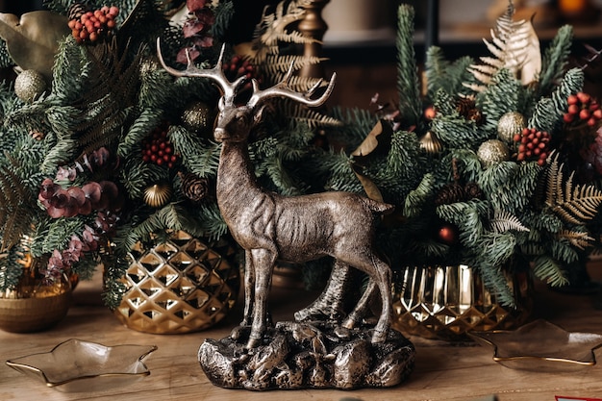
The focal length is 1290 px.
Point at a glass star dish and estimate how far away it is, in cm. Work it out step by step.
Position in the image: (85, 366)
Endpoints: (8, 364), (144, 364)
Size in pixels = 144 - 8 = 136 px
Real size: about 12.8 cm
Depth = focal length * real size / size in pixels = 1290 * 12.8 / 136 = 121.4 cm
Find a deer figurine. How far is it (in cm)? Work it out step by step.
Position in the image: (284, 213)
Endpoints: (157, 43), (373, 340)
Size in pixels = sqrt((373 - 157)^2 + (340 - 43)^2) = 367 px
Real size: about 33.2 cm
Depth = focal length * real size / size in pixels = 1290 * 33.2 / 367 = 116.7 cm
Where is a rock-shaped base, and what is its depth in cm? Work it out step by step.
Position in the image: (308, 358)
Endpoints: (198, 358), (413, 358)
Size in pixels = 413 - 198 = 215 px
Real size: about 19.5 cm
Depth = focal length * real size / size in pixels = 1290 * 19.5 / 215 = 117.0 cm
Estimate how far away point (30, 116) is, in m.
1.25
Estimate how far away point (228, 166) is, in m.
1.17
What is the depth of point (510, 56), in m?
1.37
